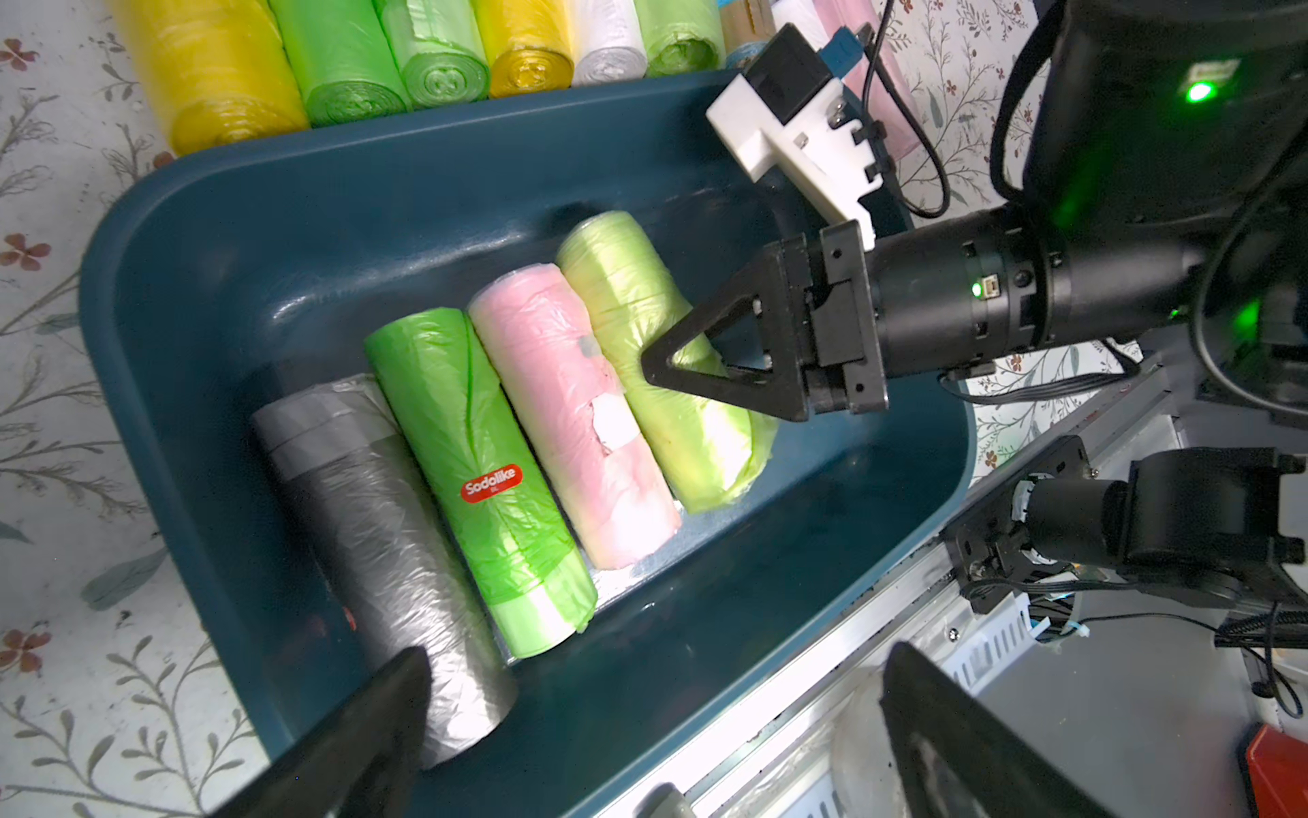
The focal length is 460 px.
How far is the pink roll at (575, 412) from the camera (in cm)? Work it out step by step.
Physical size ≈ 12.9 cm
Opposite edges: (508, 273), (644, 556)
Size in the image = sqrt((644 - 508)^2 + (556 - 273)^2) = 314 px
Distance from the camera = focal length * physical size / size in the image = 460 * 12.9 / 314 = 18.9 cm
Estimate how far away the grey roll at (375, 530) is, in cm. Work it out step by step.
Physical size ≈ 14.4 cm
Opposite edges: (306, 390), (479, 740)
Size in the image = sqrt((479 - 306)^2 + (740 - 390)^2) = 390 px
Distance from the camera = focal length * physical size / size in the image = 460 * 14.4 / 390 = 17.0 cm
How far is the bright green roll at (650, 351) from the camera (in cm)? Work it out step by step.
Physical size ≈ 14.0 cm
Opposite edges: (569, 236), (748, 488)
Size in the image = sqrt((748 - 569)^2 + (488 - 236)^2) = 309 px
Distance from the camera = focal length * physical size / size in the image = 460 * 14.0 / 309 = 20.8 cm
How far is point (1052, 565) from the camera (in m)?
0.39
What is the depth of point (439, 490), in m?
0.19
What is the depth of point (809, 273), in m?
0.17
